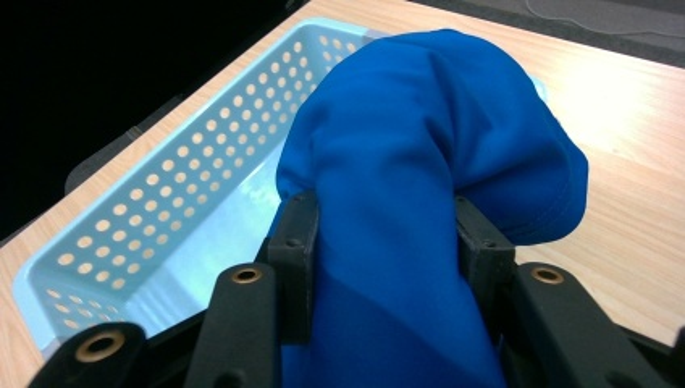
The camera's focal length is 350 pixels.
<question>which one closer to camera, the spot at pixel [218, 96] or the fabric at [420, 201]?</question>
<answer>the fabric at [420, 201]</answer>
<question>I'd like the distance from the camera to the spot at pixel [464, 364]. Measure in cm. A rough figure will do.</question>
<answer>6 cm</answer>
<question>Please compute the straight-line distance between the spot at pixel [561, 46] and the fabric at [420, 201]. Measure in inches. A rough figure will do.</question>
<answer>14 in</answer>
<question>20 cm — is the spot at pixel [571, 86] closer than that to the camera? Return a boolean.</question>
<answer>false</answer>
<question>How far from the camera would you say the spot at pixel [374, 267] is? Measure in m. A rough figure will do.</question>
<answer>0.07 m</answer>
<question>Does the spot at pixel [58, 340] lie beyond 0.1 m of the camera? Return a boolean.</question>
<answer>true</answer>
